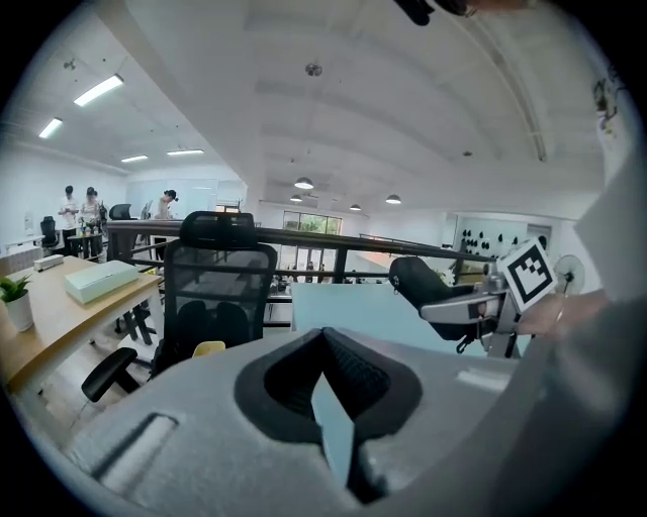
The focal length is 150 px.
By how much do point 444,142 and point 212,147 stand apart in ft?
16.205

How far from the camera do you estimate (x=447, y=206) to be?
13.109 ft

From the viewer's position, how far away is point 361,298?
68.2cm

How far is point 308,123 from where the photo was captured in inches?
117.39

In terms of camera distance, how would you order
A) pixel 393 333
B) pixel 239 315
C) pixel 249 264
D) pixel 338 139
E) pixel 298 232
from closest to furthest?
1. pixel 393 333
2. pixel 239 315
3. pixel 249 264
4. pixel 298 232
5. pixel 338 139

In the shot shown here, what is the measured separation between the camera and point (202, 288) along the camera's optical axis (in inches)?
21.02

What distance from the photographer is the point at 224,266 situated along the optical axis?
59.4 cm

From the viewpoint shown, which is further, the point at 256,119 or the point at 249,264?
the point at 256,119

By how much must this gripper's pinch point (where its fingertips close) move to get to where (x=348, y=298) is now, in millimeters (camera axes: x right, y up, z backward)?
(98, -146, -556)

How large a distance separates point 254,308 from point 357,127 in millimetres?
4233

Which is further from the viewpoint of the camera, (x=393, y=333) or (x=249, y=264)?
(x=249, y=264)

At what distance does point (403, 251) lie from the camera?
102.8 cm

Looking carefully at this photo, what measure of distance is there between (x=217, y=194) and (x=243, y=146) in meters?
2.035

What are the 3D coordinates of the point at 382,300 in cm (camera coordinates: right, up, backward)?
(27.3, -21.9, -67.7)

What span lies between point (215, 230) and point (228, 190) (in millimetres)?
4668

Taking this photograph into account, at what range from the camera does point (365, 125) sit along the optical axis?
289.6cm

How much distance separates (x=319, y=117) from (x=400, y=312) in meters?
4.062

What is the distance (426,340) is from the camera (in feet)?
1.290

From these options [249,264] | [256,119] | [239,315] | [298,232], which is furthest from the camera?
[256,119]

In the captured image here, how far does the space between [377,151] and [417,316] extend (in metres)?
4.728

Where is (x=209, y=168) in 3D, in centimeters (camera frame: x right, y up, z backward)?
(-338.6, 254.9, -349.6)

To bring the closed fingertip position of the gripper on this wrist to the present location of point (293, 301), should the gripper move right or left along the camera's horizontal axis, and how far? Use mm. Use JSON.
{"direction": "left", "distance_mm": 131}

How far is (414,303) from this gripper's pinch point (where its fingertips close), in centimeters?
15.9

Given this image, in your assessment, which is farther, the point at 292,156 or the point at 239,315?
the point at 292,156

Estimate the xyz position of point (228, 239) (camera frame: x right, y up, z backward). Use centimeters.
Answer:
(-41.5, 6.3, -59.5)

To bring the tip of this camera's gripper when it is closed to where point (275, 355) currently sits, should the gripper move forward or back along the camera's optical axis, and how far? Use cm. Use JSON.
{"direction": "back", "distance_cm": 4.1}

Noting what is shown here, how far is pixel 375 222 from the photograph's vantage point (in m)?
6.613
